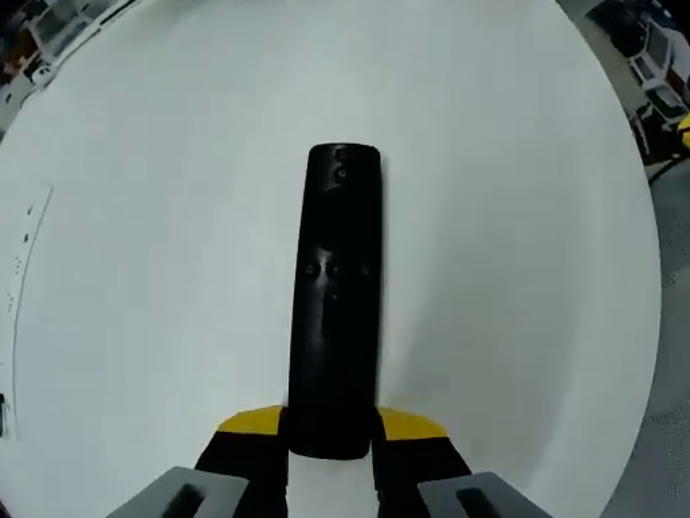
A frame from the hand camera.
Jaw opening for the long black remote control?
Approximately 3.6 centimeters.
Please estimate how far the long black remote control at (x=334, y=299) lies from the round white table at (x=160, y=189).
Approximately 13.6 centimeters.
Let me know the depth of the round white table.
It's roughly 15.4 centimeters from the lens.
